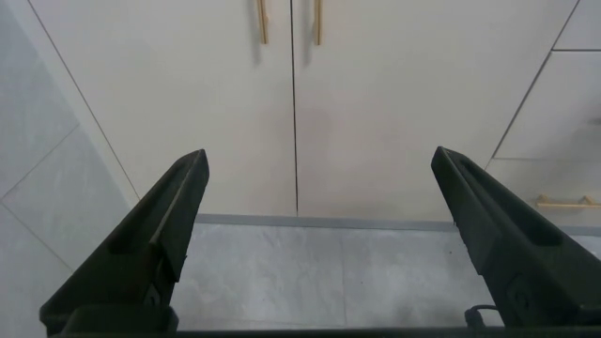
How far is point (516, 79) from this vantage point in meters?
0.504

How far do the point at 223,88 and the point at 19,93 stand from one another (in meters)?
0.329

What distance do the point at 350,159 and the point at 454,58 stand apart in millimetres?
259

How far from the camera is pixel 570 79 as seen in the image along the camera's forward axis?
0.501 m

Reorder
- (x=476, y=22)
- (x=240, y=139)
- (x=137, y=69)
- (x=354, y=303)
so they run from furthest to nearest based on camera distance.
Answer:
(x=354, y=303)
(x=240, y=139)
(x=137, y=69)
(x=476, y=22)

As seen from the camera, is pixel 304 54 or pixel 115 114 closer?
pixel 304 54

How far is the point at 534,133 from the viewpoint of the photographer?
57.7 cm

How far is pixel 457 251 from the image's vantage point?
82.5 centimetres

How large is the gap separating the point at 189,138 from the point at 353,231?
518 millimetres

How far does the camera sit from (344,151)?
24.66 inches

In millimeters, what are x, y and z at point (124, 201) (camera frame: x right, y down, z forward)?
(-426, 70, 764)

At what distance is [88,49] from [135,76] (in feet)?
0.256

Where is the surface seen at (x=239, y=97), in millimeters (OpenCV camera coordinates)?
(-100, -137, 552)

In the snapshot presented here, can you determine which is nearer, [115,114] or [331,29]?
[331,29]

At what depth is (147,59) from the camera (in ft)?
1.681

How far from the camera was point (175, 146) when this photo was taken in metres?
0.641

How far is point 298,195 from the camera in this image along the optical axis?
72.8 centimetres

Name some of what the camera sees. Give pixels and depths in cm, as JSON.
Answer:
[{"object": "double cabinet doors", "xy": [377, 112], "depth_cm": 56.0}, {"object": "floor", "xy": [281, 281], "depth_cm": 77.8}]
